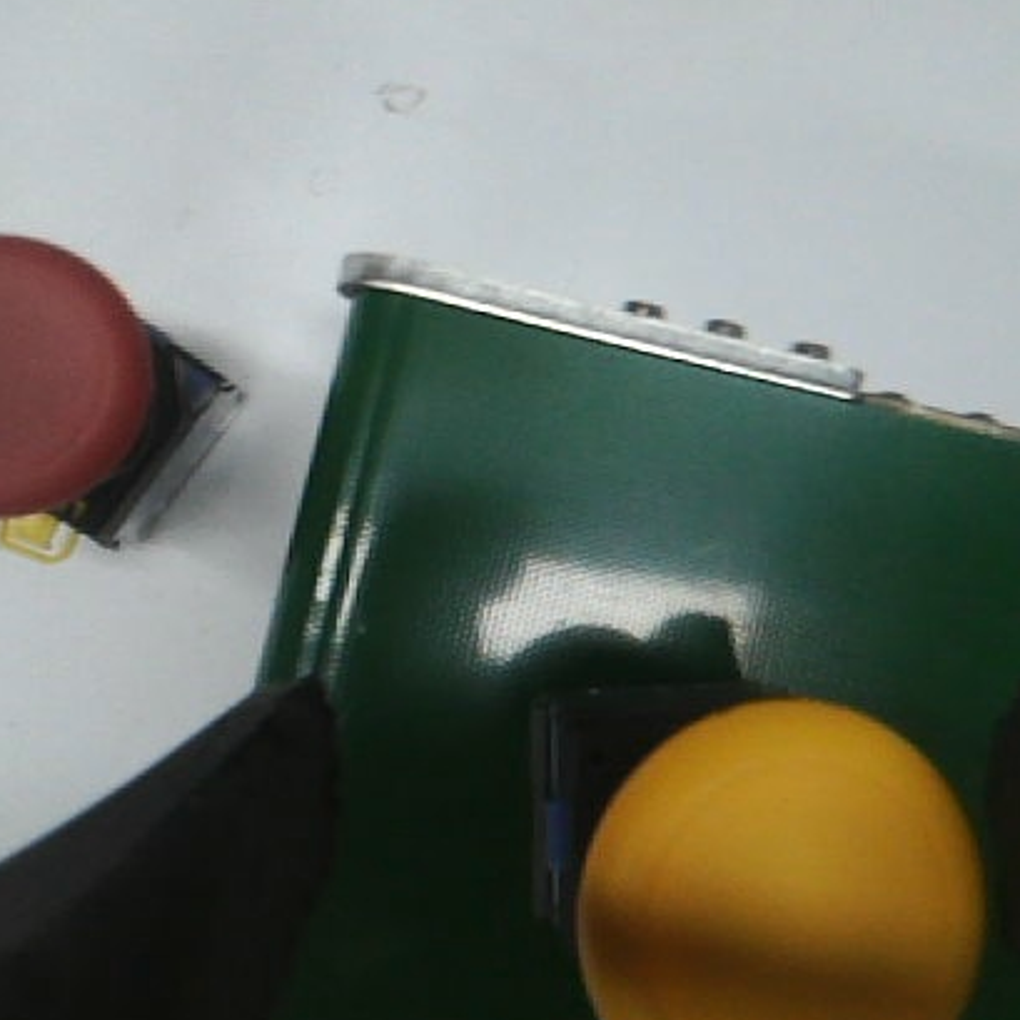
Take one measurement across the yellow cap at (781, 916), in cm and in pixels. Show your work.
Real size ~ 3.9 cm
Opposite edges: (579, 916), (981, 916)
Apparent size = 981 - 579 = 402 px
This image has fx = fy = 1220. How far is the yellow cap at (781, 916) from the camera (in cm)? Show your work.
Distance = focal length * real size / apparent size = 1220 * 3.9 / 402 = 11.8 cm
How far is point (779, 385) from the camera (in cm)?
19.2
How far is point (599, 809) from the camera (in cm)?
14.4
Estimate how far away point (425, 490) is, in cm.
18.1
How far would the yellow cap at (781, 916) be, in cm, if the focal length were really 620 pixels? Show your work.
Distance = focal length * real size / apparent size = 620 * 3.9 / 402 = 6.0 cm
